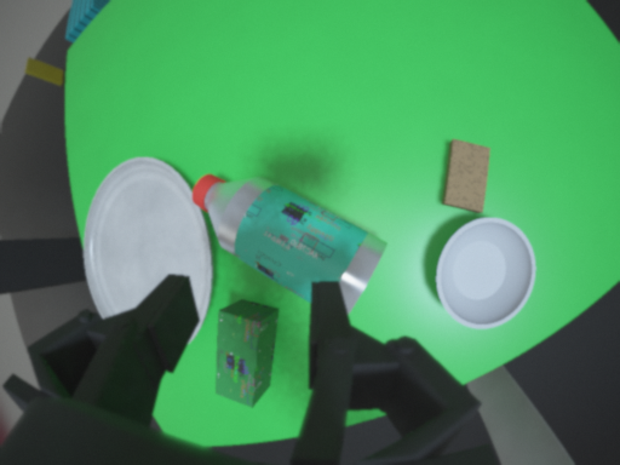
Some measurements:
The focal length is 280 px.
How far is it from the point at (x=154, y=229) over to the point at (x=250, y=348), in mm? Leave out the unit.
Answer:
171
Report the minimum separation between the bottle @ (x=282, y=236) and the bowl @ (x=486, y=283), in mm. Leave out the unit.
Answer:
40
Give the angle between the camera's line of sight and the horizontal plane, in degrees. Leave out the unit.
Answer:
75
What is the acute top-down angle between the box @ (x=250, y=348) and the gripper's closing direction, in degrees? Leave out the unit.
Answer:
83
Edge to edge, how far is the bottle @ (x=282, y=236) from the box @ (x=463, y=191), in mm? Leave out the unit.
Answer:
56
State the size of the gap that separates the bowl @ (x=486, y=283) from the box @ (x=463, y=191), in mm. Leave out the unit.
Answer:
11
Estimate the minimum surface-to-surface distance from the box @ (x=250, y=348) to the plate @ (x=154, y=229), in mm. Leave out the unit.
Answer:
24
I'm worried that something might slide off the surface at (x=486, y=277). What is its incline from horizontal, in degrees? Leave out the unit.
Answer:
0
